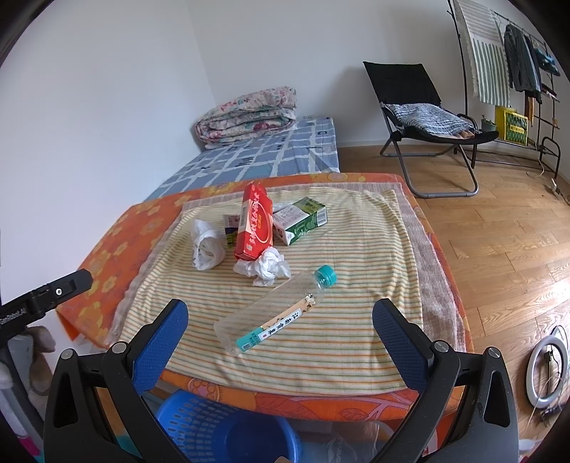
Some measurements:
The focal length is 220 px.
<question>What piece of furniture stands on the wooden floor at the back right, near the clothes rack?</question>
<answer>It is a black folding chair.</answer>
<question>Is pixel <279, 300> farther from the camera than the spot at <253, 223>, or is it the other way around? Use a full sentence.</question>
<answer>Of the pair pixel <279, 300> and the spot at <253, 223>, the one farther out is the spot at <253, 223>.</answer>
<question>300 cm — is pixel <332, 65> closer than that to the camera?</question>
<answer>Yes.</answer>
<question>How far away does the striped cloth at <356, 285> sit from the point where this was shot? Round it. Use a full sentence.</question>
<answer>The striped cloth at <356, 285> appears at a camera distance of 33 cm.</answer>
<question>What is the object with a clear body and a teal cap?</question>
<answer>A plastic bottle</answer>
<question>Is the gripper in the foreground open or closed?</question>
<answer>The gripper is open, with its two jaws spread wide apart.</answer>
